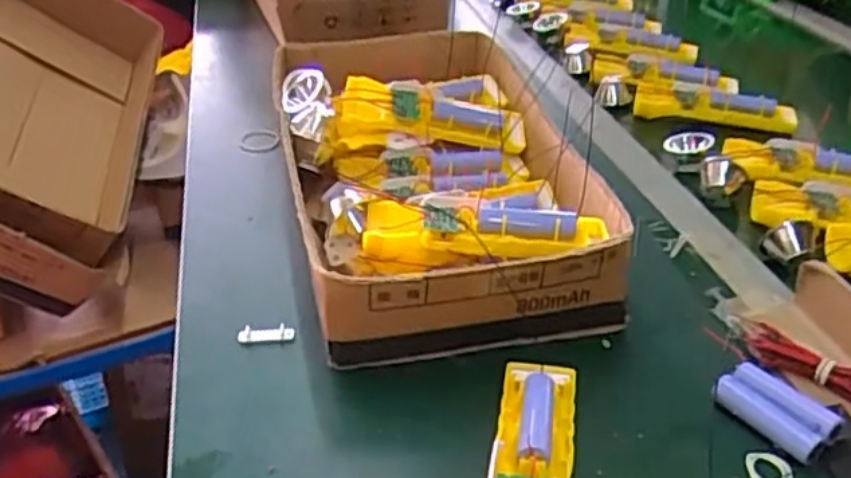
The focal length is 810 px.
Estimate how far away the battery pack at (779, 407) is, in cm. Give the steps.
Endpoints: (725, 373), (826, 443)
True size: about 7.2 cm
Size in pixels = sqrt((826 - 725)^2 + (443 - 373)^2) = 123 px
Depth = focal length * true size / size in pixels = 810 * 7.2 / 123 = 47.4 cm
